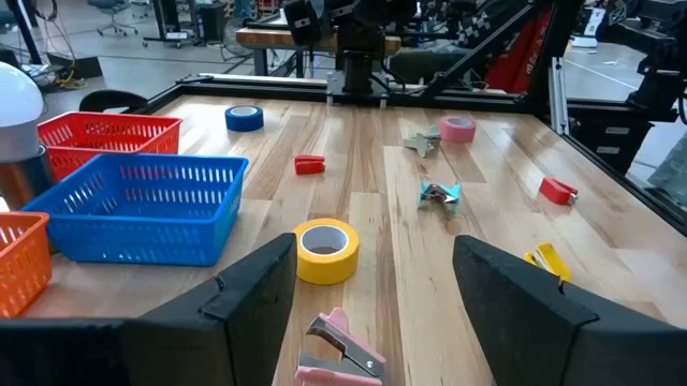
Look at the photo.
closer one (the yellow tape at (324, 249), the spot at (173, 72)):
yellow tape at (324, 249)
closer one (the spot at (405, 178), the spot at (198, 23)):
spot at (405, 178)
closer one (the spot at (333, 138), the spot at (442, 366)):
spot at (442, 366)
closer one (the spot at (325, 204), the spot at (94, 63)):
spot at (325, 204)
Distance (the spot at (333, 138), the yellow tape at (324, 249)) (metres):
0.287
